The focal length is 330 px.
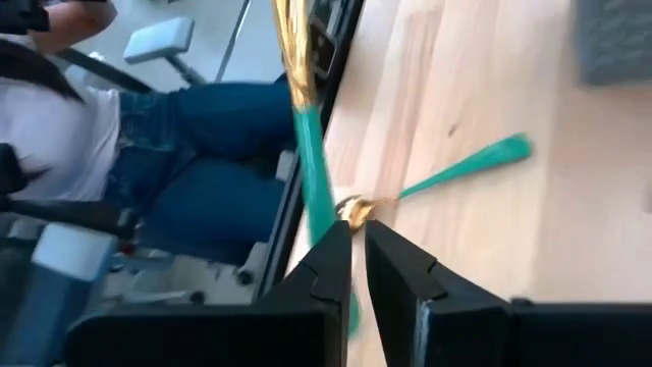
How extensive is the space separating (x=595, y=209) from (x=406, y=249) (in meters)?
0.177

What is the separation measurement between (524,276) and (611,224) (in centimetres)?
5.5

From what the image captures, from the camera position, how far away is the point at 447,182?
24.7cm

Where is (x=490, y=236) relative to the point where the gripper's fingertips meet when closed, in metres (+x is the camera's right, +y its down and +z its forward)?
(0.100, 0.017, 0.110)

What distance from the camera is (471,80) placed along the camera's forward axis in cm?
26.5

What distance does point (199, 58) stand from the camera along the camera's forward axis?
94.67 inches

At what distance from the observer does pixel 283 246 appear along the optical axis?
31.5 centimetres

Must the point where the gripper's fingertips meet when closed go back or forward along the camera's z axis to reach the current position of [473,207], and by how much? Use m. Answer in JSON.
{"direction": "forward", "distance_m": 0.123}

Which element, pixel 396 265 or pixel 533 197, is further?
pixel 533 197

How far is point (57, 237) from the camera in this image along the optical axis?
0.726 meters

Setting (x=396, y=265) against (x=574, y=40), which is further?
(x=574, y=40)

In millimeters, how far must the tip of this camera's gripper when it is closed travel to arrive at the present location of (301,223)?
211

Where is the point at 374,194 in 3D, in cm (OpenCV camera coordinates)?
(4.3, 1.0, 28.0)

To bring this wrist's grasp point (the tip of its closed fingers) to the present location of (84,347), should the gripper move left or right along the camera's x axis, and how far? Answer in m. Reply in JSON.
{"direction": "left", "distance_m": 0.037}

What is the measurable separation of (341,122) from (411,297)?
275 mm

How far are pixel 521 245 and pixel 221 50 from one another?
2402 millimetres

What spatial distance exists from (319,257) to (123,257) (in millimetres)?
984

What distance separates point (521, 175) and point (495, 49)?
10.9 cm

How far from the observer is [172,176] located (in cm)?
79.4

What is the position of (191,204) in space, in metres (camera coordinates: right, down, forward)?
(-0.309, 0.052, 0.774)

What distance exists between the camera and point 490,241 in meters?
0.219

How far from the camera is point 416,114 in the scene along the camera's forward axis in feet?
0.929

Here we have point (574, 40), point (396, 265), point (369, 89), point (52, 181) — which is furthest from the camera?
point (52, 181)

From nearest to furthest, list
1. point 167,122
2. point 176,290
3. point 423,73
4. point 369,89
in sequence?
point 423,73 < point 369,89 < point 167,122 < point 176,290

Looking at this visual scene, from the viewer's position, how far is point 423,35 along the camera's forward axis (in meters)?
0.307

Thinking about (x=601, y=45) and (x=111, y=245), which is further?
(x=111, y=245)

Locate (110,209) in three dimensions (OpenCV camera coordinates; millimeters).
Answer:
(-536, 69, 830)
